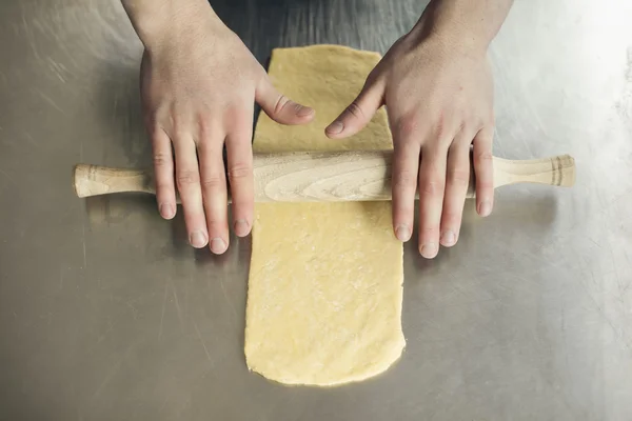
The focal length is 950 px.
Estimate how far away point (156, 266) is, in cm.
82.9
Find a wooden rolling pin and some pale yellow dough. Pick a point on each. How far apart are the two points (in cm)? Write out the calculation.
Wooden rolling pin: at (327, 176), depth ≈ 77.6 cm
Pale yellow dough: at (321, 244), depth ≈ 80.6 cm
Gap in the image plane ≈ 5.7 cm
Depth gap = 80.6 - 77.6 = 3.0 cm
Distance = sqrt(gap in the image plane^2 + depth gap^2) = sqrt(5.7^2 + 3.0^2) = 6.4 cm
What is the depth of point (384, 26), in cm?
94.9
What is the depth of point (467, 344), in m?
0.795
